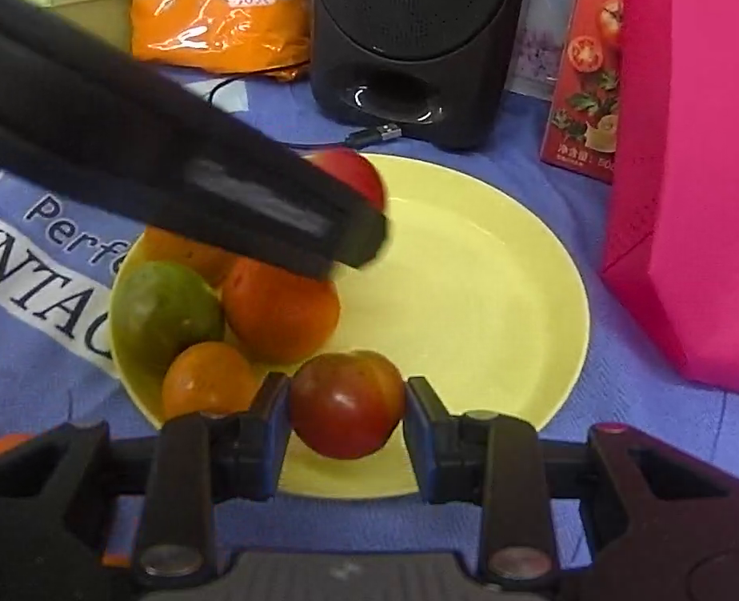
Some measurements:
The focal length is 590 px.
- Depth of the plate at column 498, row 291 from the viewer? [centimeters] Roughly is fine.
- 25 centimeters
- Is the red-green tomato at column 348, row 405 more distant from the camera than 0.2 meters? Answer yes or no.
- no
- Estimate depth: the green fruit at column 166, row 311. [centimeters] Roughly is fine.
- 19 centimeters
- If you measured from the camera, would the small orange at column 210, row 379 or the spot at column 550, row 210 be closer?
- the small orange at column 210, row 379
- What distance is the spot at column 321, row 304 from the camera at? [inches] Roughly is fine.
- 8 inches
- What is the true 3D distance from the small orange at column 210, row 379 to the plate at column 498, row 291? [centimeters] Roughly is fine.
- 13 centimeters
